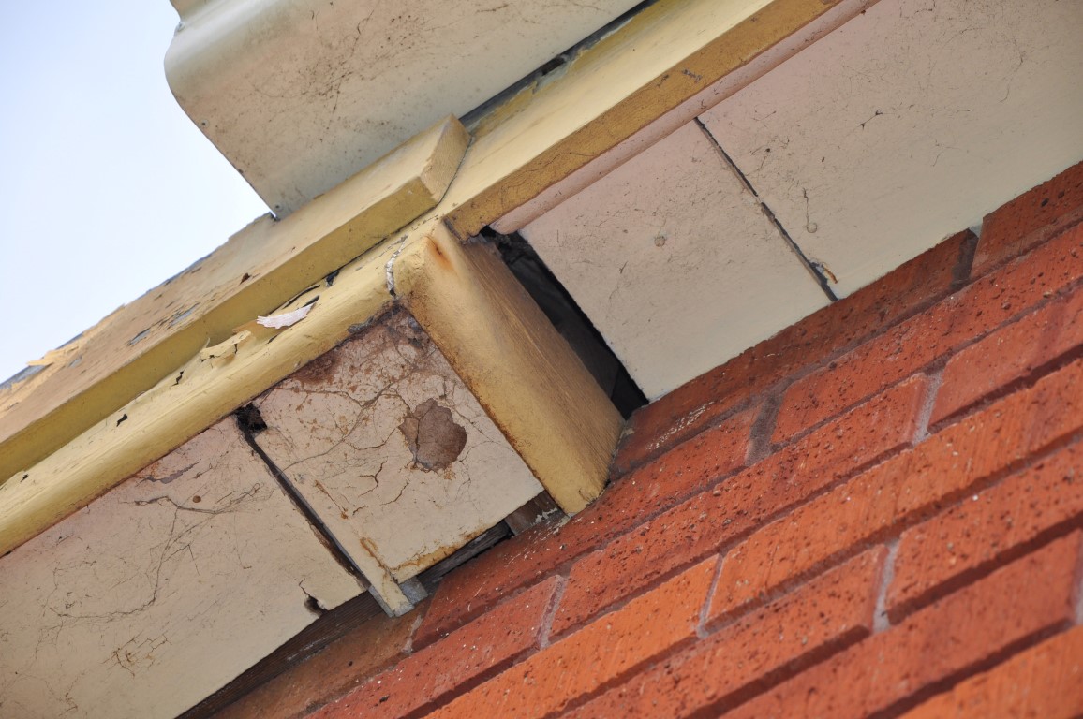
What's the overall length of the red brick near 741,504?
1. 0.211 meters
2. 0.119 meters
1
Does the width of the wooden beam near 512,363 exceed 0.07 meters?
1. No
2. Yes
1
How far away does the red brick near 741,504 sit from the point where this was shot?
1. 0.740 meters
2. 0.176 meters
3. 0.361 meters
1
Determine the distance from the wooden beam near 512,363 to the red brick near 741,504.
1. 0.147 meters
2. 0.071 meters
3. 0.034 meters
1
